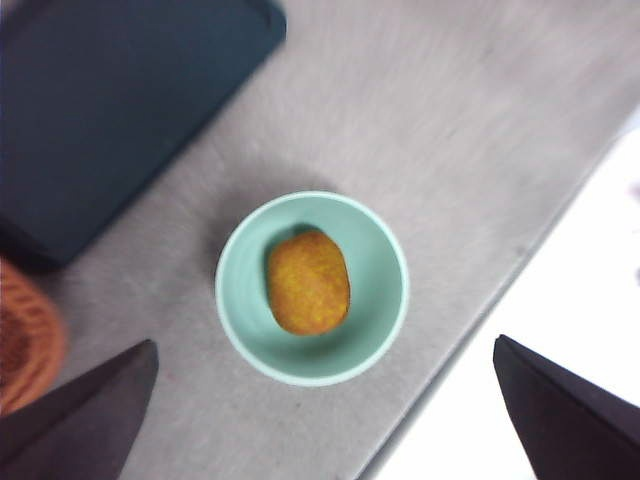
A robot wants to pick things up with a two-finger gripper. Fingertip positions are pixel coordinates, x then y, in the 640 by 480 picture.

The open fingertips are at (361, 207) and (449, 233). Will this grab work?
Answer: No

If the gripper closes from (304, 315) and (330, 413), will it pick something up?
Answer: Yes

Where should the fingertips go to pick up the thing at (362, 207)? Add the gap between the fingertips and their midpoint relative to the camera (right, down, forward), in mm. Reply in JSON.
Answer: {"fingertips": [[321, 325], [336, 391]], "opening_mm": 45, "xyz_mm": [1, 80, 309]}

